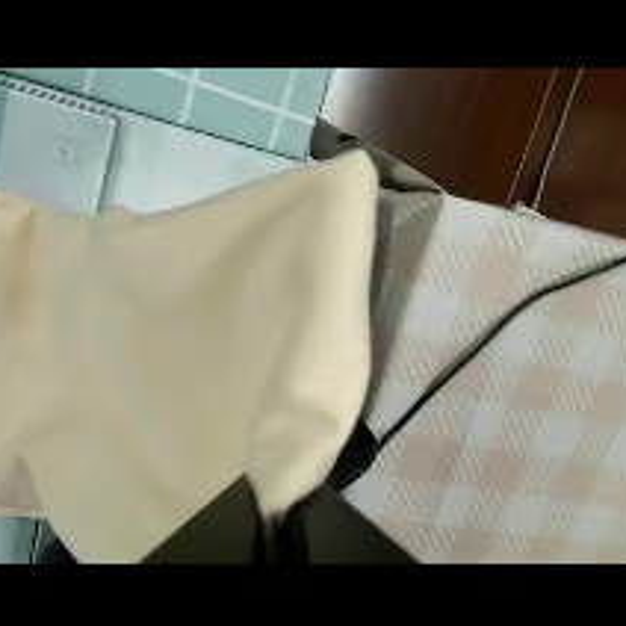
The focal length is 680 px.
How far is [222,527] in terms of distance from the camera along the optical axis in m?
0.15

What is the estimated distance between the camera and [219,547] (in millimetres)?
137

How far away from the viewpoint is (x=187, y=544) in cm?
13.5

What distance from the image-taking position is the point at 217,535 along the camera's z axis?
143 millimetres

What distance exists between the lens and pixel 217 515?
0.16 metres

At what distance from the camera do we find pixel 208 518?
14.8 centimetres
